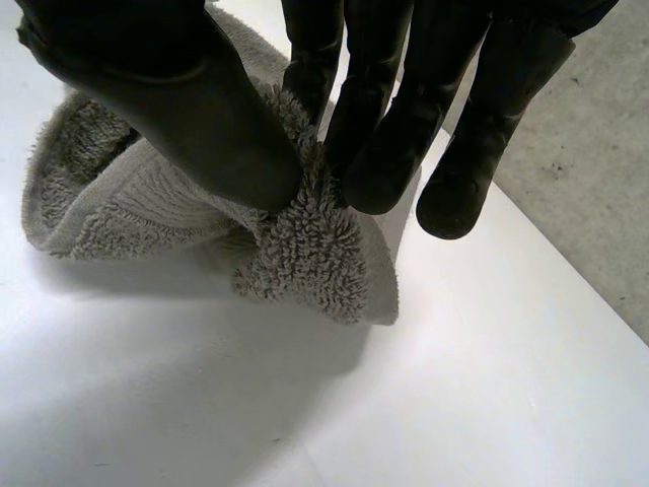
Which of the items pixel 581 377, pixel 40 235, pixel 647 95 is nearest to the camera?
pixel 40 235

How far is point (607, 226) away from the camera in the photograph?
0.538m

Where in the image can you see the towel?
[305, 255]

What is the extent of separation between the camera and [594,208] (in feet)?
1.790

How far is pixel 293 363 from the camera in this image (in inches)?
7.48

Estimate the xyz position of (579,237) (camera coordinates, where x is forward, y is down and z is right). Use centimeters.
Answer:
(56.2, -0.3, 36.7)

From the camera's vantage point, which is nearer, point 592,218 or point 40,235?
point 40,235

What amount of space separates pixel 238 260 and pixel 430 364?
133 millimetres

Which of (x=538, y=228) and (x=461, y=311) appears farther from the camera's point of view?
(x=538, y=228)

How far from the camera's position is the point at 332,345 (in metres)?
0.211

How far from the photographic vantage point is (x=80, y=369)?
5.47 inches

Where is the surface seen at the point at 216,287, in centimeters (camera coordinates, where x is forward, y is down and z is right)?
(19.3, 2.3, -5.0)

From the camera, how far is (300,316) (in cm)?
21.2

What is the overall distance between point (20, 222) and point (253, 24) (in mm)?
396

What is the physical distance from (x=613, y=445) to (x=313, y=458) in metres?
0.269

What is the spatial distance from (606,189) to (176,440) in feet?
1.978

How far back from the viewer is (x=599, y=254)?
54.9cm

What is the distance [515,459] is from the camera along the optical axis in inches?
9.15
